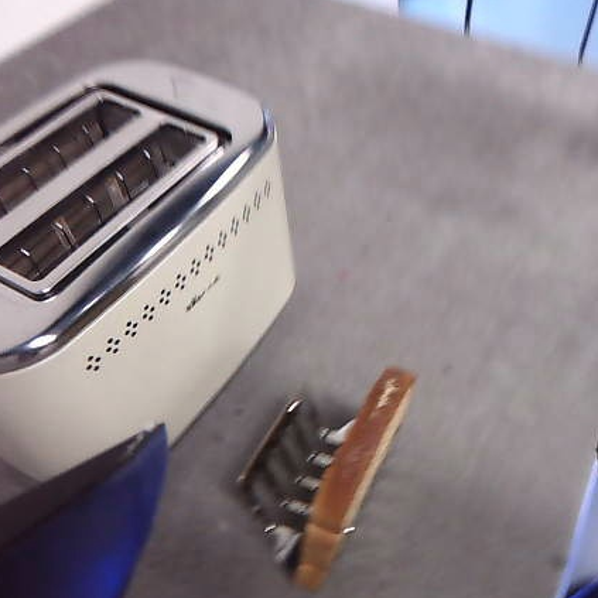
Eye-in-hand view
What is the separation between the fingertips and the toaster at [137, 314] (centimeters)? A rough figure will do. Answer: The toaster at [137, 314] lies roughly 27 cm from the fingertips.
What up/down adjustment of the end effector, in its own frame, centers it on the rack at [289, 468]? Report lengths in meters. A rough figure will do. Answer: The up/down offset of the rack at [289, 468] from the tool axis, in the end effector's frame, is 0.20 m down.
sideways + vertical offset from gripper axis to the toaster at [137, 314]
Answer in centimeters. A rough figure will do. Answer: Aligning the claw with the toaster at [137, 314] in the gripper's own frame takes 14 cm left and 5 cm down.
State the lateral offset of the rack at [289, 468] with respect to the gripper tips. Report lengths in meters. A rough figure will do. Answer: The side offset from the fingertips to the rack at [289, 468] works out to 0.07 m left.
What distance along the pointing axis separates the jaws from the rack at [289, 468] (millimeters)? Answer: Moving straight along its axis, the tool tip reaches the level of the rack at [289, 468] after 281 mm.
